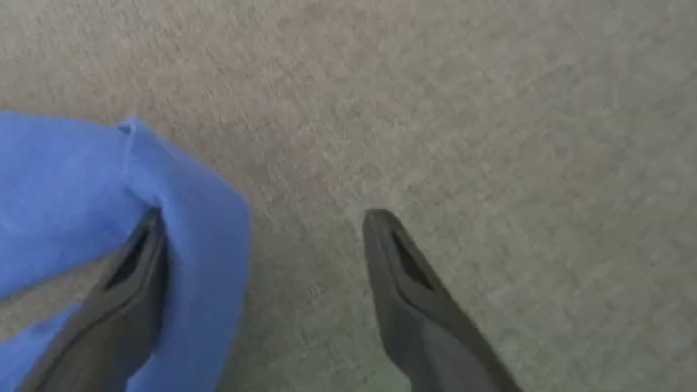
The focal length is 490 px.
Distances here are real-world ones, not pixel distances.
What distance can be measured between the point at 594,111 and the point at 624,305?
0.161 ft

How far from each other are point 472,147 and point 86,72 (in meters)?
0.131

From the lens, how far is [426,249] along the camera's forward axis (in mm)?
128

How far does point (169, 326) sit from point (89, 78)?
10.8 centimetres

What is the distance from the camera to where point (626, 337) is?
11.9 cm

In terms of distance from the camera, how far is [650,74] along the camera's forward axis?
0.139 m

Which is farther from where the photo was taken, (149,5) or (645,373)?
(149,5)

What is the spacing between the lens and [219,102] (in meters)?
0.148

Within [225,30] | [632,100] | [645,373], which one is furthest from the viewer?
[225,30]

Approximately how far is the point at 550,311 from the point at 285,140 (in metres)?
0.078

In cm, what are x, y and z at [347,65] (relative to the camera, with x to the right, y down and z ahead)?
(-0.1, -4.0, 14.8)

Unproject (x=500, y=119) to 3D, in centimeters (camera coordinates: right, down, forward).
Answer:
(4.0, -2.1, 13.8)

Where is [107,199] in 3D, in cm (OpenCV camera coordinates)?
(-6.0, 0.1, 11.6)

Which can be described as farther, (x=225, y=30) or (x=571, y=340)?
(x=225, y=30)

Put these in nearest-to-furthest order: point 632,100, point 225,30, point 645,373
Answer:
point 645,373 → point 632,100 → point 225,30

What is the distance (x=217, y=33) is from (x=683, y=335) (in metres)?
0.149

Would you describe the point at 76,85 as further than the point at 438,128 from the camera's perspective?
Yes

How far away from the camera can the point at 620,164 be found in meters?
0.132

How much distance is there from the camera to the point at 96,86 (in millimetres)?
158

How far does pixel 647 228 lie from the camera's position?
126 mm

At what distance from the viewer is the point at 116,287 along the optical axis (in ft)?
0.266

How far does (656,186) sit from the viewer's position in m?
0.129
